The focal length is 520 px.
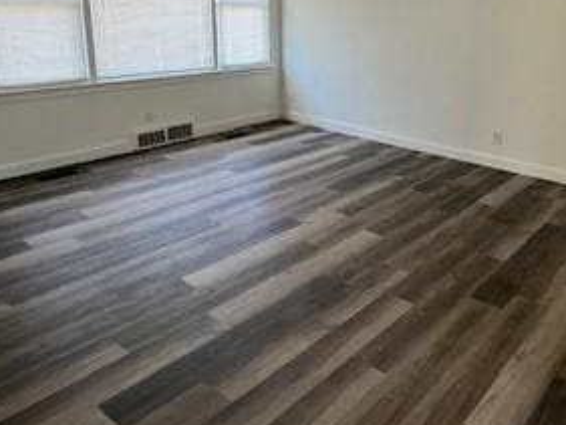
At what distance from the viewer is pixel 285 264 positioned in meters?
3.05

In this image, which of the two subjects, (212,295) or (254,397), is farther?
(212,295)

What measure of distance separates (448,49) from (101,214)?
3.16 metres

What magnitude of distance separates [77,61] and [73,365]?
3.06 metres

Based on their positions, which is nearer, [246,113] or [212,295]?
[212,295]

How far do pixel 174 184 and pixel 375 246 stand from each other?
185 cm

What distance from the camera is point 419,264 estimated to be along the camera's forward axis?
9.74ft

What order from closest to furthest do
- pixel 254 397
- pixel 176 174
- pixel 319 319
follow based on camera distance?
pixel 254 397 < pixel 319 319 < pixel 176 174

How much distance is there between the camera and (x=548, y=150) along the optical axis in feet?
13.4

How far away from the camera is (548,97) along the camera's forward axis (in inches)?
155

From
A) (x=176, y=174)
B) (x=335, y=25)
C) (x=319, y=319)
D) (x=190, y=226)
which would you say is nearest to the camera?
(x=319, y=319)

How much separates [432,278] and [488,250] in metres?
0.51

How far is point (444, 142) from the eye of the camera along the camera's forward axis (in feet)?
15.9

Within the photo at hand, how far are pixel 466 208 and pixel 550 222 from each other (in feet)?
1.94

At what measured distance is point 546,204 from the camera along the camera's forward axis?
3660 mm

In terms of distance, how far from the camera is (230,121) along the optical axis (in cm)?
588

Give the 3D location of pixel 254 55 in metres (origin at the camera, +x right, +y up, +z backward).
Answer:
(-0.28, 1.81, -5.89)

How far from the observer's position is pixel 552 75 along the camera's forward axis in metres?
3.86

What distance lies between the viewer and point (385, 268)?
2.95 m

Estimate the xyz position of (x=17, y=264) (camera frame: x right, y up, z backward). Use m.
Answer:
(-1.38, -0.24, -3.23)

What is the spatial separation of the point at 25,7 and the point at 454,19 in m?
3.52

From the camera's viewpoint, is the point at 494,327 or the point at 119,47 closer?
the point at 494,327

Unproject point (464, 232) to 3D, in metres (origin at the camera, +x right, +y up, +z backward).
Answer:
(1.20, -0.13, -3.31)
